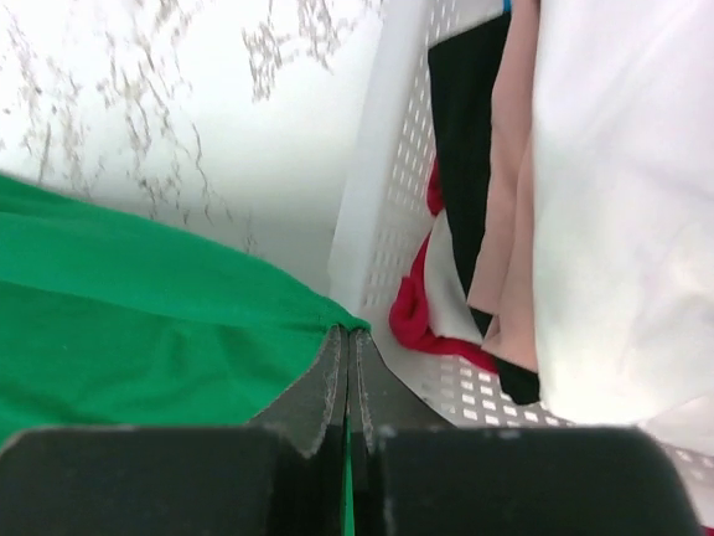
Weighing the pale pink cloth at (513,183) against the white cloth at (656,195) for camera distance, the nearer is the white cloth.
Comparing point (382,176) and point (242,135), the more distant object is point (242,135).
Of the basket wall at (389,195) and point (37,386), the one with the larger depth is point (37,386).
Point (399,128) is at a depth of 217 mm.
